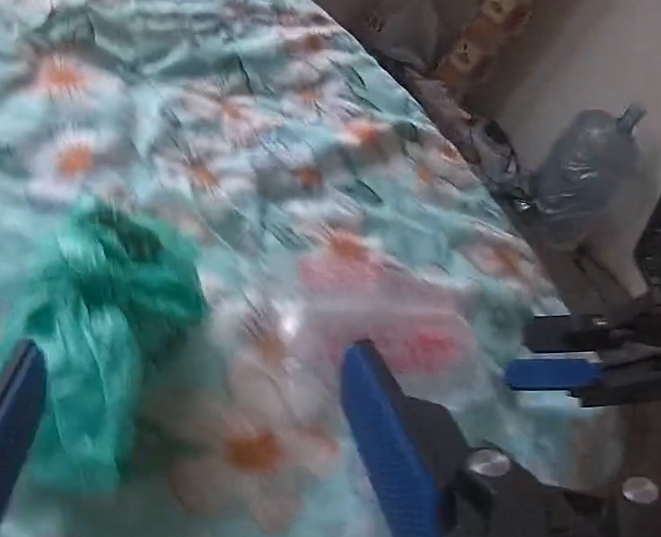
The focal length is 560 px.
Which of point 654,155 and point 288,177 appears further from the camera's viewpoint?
point 654,155

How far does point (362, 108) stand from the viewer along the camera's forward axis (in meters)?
0.406

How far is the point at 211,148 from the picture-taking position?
30.4 centimetres

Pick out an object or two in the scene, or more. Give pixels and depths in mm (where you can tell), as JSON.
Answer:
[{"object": "crumpled green bag", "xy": [110, 322], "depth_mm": 167}, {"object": "clear bag", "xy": [376, 312]}, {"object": "water jug", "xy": [589, 177]}]

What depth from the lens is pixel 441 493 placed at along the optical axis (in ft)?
0.271

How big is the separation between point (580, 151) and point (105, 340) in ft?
5.211

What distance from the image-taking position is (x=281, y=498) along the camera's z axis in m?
0.201

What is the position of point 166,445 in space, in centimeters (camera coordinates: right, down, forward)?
(-5.6, 6.5, 18.8)

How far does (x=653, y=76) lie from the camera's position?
146.0 cm

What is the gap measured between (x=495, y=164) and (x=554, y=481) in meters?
1.371

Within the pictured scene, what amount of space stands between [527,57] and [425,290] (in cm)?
162.5

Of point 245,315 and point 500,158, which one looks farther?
point 500,158

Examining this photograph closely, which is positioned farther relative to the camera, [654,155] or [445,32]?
[445,32]

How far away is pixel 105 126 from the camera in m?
0.268

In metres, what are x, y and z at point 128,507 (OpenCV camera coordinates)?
(-0.064, 0.083, 0.167)

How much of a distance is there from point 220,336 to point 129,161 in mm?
104

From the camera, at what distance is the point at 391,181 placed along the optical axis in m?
0.370

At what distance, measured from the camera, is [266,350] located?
23.8 centimetres
